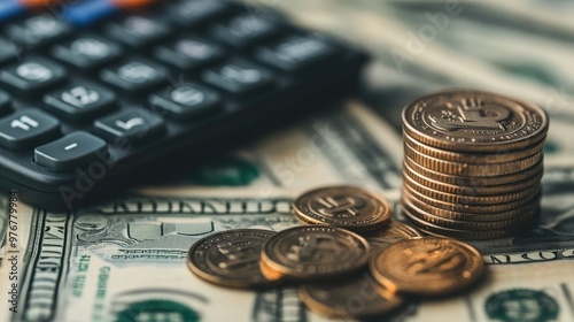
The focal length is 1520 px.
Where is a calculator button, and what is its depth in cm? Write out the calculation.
Location: (295, 52)
Edge pixels: (257, 56), (334, 48)
Span in the image = √((334 - 257)² + (56 - 48)²) = 77 px
Real span ≈ 1.5 cm
Depth = focal length × real span / span in the image = 1520 × 1.5 / 77 = 29.6 cm
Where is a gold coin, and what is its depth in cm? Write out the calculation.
Location: (474, 121)
Edge pixels: (402, 116), (547, 125)
Span in the image = √((547 - 402)² + (125 - 116)²) = 145 px
Real span ≈ 2.3 cm
Depth = focal length × real span / span in the image = 1520 × 2.3 / 145 = 24.1 cm
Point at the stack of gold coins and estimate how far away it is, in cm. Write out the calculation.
Location: (472, 163)
Edge pixels: (465, 238), (478, 91)
Span in the image = √((478 - 465)² + (238 - 91)²) = 148 px
Real span ≈ 2.3 cm
Depth = focal length × real span / span in the image = 1520 × 2.3 / 148 = 23.6 cm
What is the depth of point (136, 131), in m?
0.254
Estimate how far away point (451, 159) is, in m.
0.233
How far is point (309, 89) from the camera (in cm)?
28.6
